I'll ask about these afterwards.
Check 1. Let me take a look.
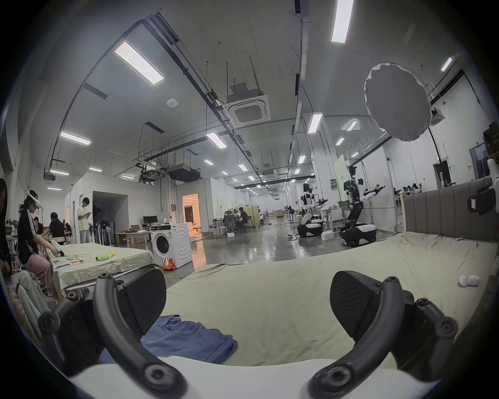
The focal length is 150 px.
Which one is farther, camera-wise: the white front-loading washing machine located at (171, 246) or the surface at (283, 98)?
the surface at (283, 98)
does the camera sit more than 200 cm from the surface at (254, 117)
yes
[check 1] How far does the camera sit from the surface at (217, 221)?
about 723 cm
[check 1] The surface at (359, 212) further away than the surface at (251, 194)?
no
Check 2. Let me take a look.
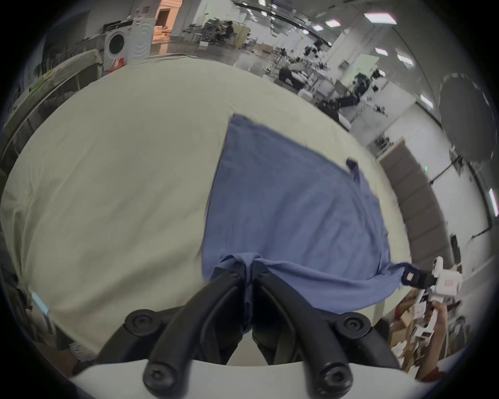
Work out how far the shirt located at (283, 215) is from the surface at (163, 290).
about 20 cm
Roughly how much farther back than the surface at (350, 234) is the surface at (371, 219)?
about 8 cm
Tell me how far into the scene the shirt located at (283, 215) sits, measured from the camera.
about 23 cm
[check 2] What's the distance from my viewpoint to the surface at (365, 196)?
about 43 cm
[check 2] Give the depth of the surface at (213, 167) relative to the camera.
about 23 cm
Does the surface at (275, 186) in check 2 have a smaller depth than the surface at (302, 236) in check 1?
yes
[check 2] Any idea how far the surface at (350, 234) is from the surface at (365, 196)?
about 25 cm
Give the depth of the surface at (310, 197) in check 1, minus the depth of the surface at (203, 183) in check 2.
385 cm
